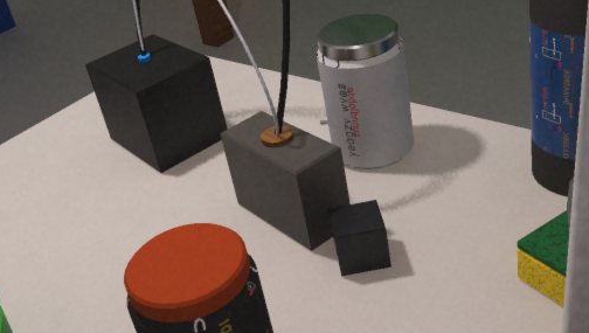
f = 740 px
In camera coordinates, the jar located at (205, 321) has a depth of 432 mm.
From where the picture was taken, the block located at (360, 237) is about 599 mm away.
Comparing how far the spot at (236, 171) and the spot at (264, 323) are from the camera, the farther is the spot at (236, 171).
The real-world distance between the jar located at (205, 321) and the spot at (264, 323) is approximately 51 mm.
